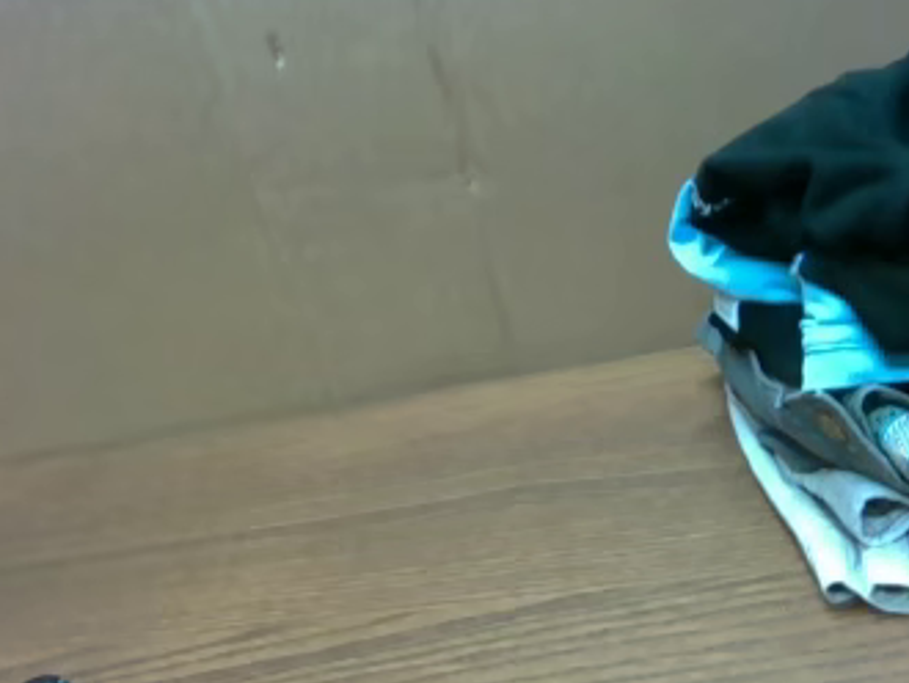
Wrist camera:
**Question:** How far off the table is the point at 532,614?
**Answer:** Its height is 0 millimeters.

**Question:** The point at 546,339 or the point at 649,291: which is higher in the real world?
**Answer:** The point at 649,291 is higher.

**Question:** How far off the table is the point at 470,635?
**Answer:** It's 0 millimeters up.

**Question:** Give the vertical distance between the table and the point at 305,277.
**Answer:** It's 101 millimeters up.

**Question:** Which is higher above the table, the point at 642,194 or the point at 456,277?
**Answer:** The point at 642,194 is higher.

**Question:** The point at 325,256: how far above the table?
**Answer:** It's 113 millimeters up.

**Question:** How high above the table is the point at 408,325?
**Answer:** Its height is 51 millimeters.

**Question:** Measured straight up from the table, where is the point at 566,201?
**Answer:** Its height is 115 millimeters.

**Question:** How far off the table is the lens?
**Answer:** The camera is at 256 millimeters.

